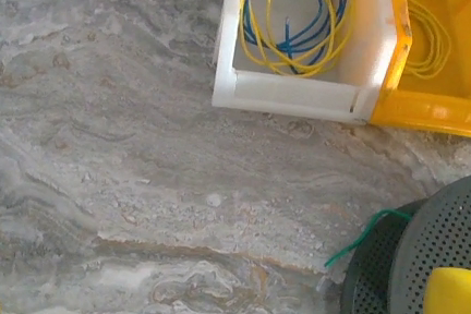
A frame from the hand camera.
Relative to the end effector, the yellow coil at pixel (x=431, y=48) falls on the right.
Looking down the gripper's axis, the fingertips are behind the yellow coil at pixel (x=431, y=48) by 12.5 inches.
